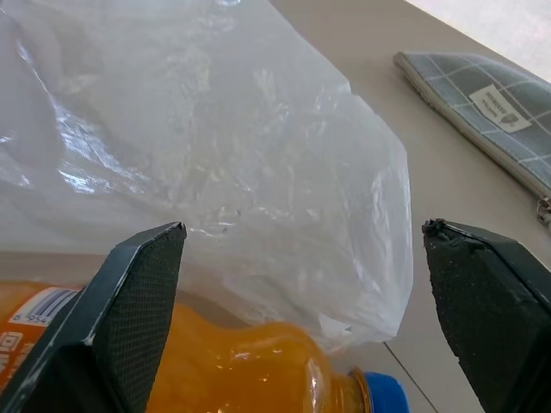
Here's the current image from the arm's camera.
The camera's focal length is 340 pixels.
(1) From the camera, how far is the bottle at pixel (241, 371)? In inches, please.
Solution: about 4.2 inches
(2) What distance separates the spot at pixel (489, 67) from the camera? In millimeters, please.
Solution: about 332 millimeters
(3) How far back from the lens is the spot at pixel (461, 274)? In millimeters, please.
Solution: about 80 millimeters
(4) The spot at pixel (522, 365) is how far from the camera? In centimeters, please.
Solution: about 6.1 centimeters
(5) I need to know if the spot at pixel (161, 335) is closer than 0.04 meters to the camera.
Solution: no
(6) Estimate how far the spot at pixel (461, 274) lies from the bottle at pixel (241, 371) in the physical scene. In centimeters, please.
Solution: about 7.1 centimeters
